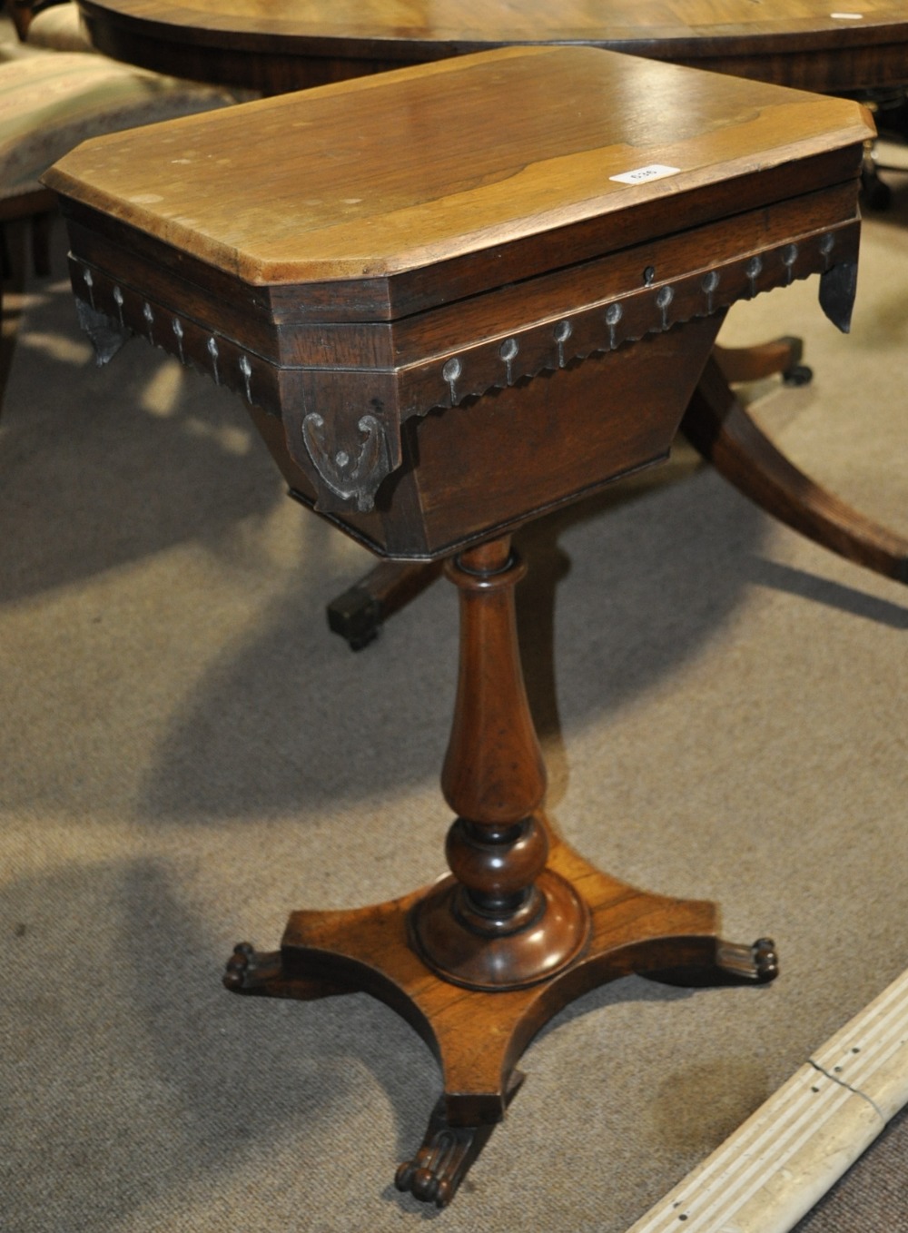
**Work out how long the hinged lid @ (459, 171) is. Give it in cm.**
48.8 centimetres or so.

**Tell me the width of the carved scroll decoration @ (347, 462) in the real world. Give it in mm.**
The carved scroll decoration @ (347, 462): about 58 millimetres.

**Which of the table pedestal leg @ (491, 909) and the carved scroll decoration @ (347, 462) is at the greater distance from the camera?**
I'd go with the table pedestal leg.

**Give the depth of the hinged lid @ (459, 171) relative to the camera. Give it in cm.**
Approximately 127.5 centimetres.

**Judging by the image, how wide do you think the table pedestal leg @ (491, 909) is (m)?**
Roughly 0.390 metres.

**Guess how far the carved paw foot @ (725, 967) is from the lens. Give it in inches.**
Roughly 63.0 inches.

